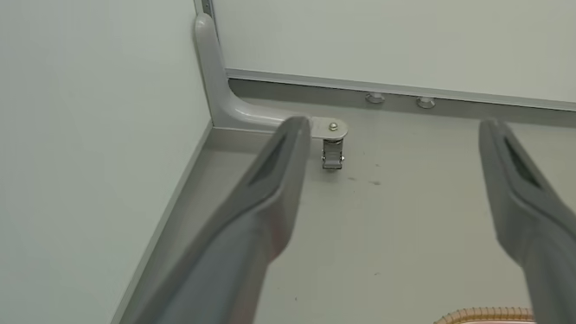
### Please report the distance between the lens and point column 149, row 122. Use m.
0.496 m from the camera.

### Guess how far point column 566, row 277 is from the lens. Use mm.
It's about 64 mm away.

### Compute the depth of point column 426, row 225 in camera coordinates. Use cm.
I'd estimate 63.4 cm.

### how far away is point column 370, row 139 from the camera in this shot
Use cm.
Point column 370, row 139 sits about 76.2 cm away.

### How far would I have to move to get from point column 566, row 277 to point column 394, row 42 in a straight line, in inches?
Just about 26.0 in.

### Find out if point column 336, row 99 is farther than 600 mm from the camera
yes

